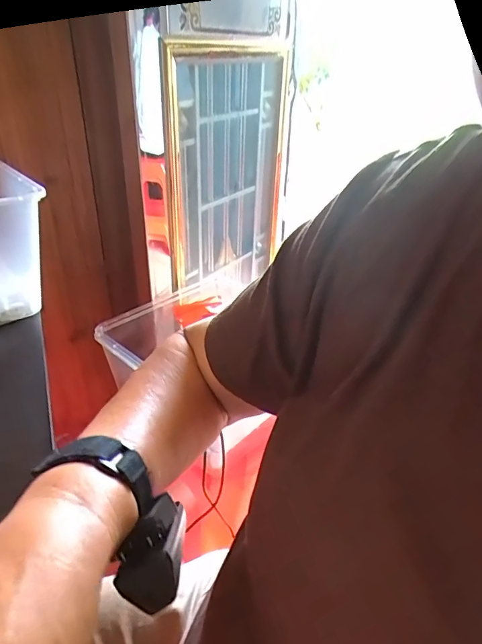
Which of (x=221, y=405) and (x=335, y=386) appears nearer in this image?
(x=335, y=386)

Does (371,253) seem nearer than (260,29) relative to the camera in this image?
Yes

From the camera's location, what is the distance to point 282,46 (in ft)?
2.94

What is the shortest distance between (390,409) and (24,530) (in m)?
0.18

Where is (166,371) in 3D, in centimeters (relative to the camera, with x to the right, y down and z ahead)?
(-5.7, 3.8, 34.3)

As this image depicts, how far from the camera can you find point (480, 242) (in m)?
0.19

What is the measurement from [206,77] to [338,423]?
0.71 metres

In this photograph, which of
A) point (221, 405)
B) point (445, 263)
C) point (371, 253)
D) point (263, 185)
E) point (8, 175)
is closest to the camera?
point (445, 263)

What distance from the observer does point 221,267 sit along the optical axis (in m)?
1.00

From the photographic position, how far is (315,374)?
25.1 cm

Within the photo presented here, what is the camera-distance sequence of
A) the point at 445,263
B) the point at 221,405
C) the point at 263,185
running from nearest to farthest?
the point at 445,263
the point at 221,405
the point at 263,185

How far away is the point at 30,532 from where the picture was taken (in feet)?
0.67

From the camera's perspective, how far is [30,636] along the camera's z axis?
0.17 meters

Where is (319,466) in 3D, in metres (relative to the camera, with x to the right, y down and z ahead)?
(0.038, 0.070, 0.217)

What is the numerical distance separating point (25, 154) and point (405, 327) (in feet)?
2.43

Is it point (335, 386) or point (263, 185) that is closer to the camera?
point (335, 386)

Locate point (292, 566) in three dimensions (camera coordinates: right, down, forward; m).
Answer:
(0.024, 0.114, 0.209)

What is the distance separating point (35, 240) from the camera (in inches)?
20.68

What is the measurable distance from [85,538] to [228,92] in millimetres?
805

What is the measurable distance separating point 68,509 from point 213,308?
695mm

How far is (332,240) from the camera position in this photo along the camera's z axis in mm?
244

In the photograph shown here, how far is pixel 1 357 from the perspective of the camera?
18.62 inches

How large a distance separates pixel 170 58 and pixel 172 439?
570 millimetres
